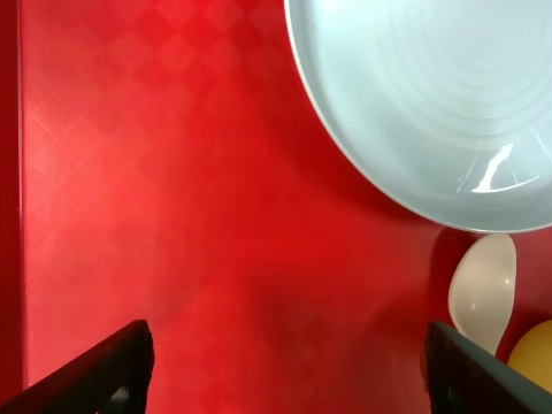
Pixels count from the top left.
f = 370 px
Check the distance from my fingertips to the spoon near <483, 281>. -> 112 millimetres
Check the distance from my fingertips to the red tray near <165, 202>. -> 82 millimetres
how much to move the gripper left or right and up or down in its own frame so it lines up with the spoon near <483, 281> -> 87 millimetres right / 30 millimetres down
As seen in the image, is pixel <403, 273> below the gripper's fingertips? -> no
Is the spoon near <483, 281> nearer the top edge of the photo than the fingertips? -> yes
